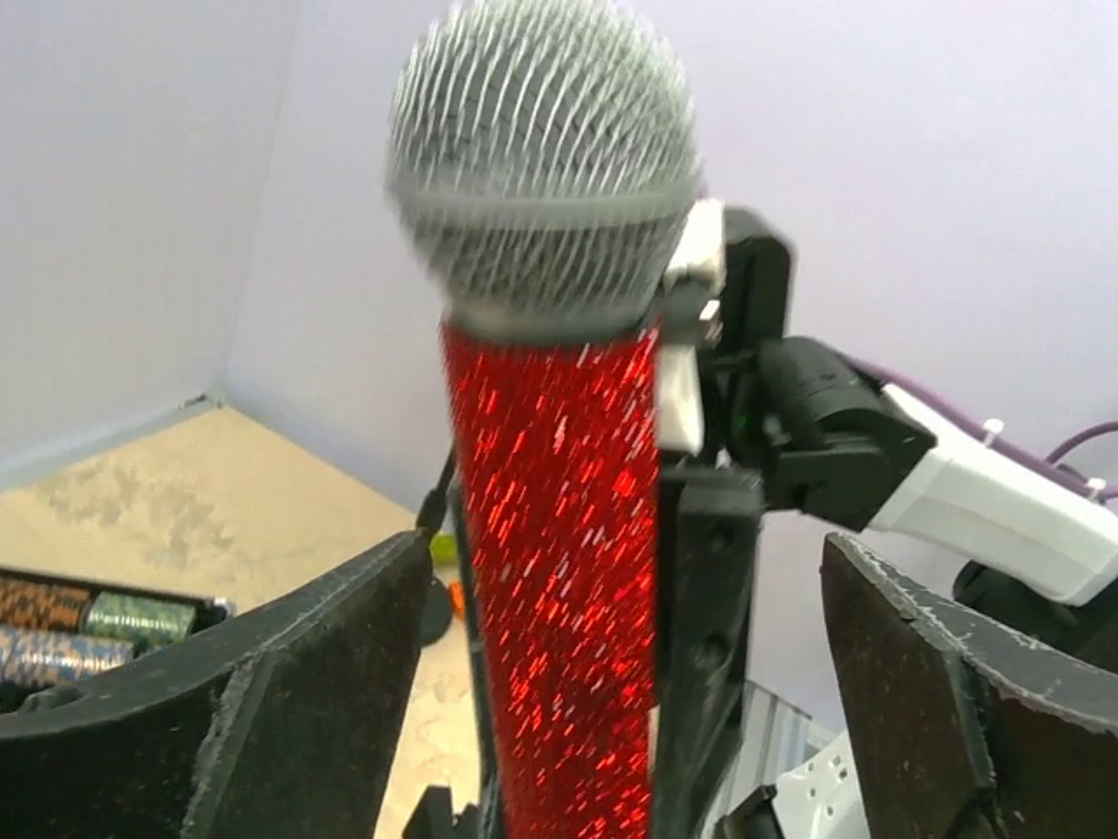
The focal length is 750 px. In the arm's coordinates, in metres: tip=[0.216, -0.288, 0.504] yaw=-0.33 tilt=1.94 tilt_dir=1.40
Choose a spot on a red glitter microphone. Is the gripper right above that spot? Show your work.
Red glitter microphone: at (542, 138)
Where the gripper would land: (591, 615)
Error right in the picture ≈ -0.039 m
Error up in the picture ≈ -0.005 m, after correcting for the viewing angle (in raw pixels, the point is above the landing spot)
Picture right, in the arm's axes = (cos(yaw), sin(yaw)) = (cos(-0.33), sin(-0.33)) = (0.946, -0.324)
Picture up, in the arm's axes = (-sin(yaw), cos(yaw)) = (0.324, 0.946)
Move = error right × picture right + error up × picture up = -0.039 × (0.946, -0.324) + (-0.005) × (0.324, 0.946) = (-0.039, 0.008) m
New position = tip + move = (0.216, -0.288) + (-0.039, 0.008) = (0.177, -0.280) m
Distance to move = √((-0.039)² + 0.008²) = 0.040 m
Lined up (within 0.02 m)? 0.040 ≥ 0.02, so no
